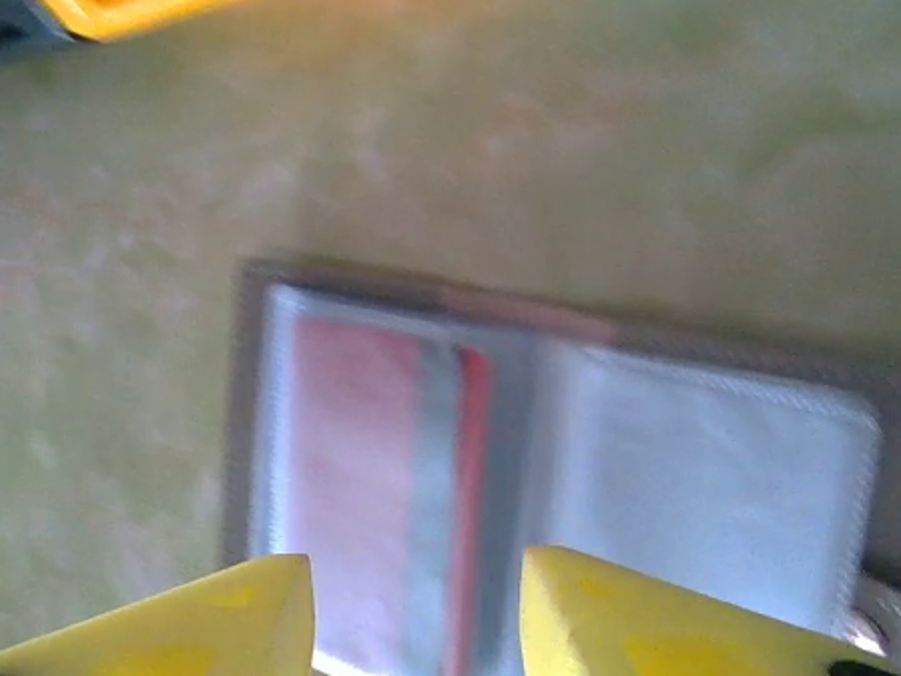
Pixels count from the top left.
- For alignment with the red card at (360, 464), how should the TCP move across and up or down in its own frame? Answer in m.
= 0.012 to the left, then 0.046 down
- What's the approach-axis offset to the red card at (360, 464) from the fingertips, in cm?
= 8.2
